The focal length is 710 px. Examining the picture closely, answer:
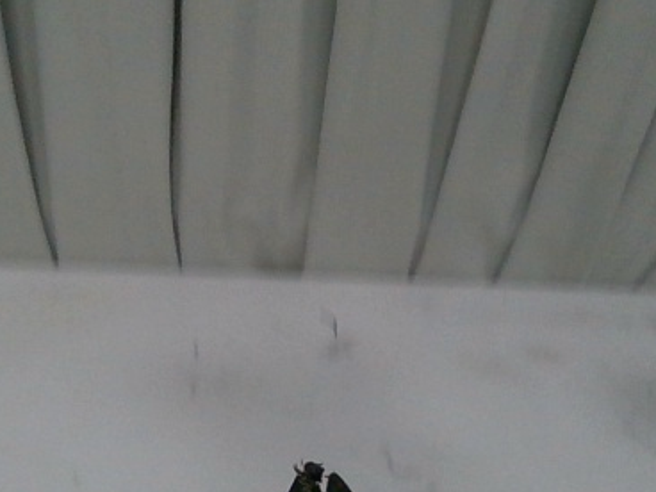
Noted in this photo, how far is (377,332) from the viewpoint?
628 millimetres

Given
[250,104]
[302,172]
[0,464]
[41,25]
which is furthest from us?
[302,172]

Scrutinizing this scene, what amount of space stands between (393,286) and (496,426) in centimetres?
21.6

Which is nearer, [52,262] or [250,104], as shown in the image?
[250,104]

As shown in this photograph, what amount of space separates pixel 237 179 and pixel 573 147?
0.946ft

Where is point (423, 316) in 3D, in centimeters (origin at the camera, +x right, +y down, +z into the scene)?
(8.6, 6.6, 66.3)

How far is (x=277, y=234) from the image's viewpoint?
685 millimetres

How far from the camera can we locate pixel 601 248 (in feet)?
2.340

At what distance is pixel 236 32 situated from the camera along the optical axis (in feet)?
1.888

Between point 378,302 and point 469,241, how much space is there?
0.344 feet

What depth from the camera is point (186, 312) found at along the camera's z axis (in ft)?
2.051

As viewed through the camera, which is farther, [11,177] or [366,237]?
[366,237]

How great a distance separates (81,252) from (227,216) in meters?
0.148

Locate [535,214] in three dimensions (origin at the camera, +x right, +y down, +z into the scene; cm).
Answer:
(18.8, -2.7, 68.1)

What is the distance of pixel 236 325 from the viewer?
24.22 inches

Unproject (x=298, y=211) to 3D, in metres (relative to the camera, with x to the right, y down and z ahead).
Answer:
(-0.029, -0.031, 0.674)

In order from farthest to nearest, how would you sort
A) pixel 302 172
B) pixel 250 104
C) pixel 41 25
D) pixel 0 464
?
pixel 302 172, pixel 250 104, pixel 41 25, pixel 0 464

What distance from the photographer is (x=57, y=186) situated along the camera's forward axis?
2.054 ft

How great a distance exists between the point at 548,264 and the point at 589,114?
0.158m

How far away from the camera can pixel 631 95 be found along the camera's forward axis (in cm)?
61.6

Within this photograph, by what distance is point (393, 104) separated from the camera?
1.997 feet

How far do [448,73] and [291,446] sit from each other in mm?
328
